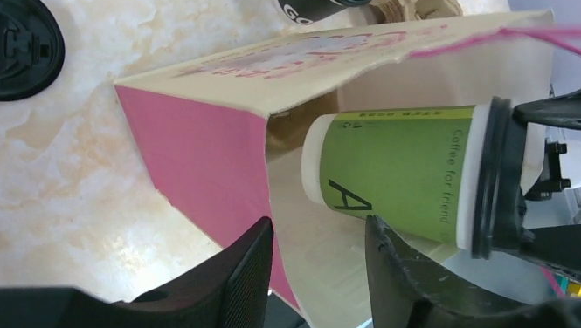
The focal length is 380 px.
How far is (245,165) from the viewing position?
0.534 ft

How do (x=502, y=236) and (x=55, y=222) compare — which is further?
(x=55, y=222)

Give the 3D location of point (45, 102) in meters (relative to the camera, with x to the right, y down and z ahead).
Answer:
(-0.213, -0.053, 0.345)

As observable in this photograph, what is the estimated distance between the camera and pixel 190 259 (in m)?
0.40

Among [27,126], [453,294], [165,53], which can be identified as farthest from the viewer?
[165,53]

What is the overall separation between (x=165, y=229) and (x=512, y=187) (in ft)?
1.06

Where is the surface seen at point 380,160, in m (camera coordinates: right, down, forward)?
(0.048, -0.002, 0.200)

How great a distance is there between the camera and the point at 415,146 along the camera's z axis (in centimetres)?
18.9

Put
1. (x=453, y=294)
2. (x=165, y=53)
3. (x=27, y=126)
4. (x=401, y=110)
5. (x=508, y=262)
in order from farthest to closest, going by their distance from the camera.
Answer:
(x=508, y=262) → (x=165, y=53) → (x=27, y=126) → (x=401, y=110) → (x=453, y=294)

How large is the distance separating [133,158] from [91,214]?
63mm

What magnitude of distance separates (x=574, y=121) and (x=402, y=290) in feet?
0.45

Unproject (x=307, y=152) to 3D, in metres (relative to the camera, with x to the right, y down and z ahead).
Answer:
(0.011, -0.007, 0.233)

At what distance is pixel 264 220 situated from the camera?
0.14 m

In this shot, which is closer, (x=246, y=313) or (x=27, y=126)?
(x=246, y=313)

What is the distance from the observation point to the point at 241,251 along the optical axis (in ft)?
0.34

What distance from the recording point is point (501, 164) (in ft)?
0.55

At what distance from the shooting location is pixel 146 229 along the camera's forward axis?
0.38 meters

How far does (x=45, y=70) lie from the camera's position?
1.065 ft

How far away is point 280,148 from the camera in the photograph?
436 mm

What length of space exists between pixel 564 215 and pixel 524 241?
0.72 meters

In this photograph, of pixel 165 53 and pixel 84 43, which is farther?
pixel 165 53

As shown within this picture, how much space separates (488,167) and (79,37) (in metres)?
0.36

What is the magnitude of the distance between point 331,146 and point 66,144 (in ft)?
0.85
